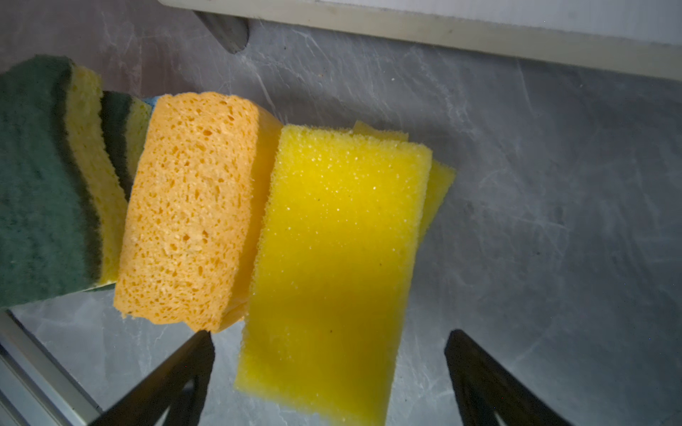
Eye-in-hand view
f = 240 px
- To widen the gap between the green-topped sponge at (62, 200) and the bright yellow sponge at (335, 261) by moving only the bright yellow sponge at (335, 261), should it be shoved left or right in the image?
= right
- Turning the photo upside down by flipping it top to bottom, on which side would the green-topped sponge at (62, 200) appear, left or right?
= left
